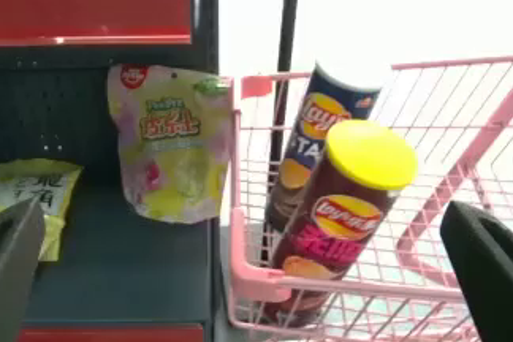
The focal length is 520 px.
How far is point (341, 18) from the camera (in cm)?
227.2
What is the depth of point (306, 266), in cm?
44.4
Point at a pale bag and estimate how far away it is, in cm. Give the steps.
Pixel: (167, 140)
Opposite edges: (169, 67), (169, 222)
Apparent span = 222 − 67 = 155 px
Real span ≈ 20.3 cm
Distance = focal length × real span / apparent span = 520 × 20.3 / 155 = 68.1 cm
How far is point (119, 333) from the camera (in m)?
0.631
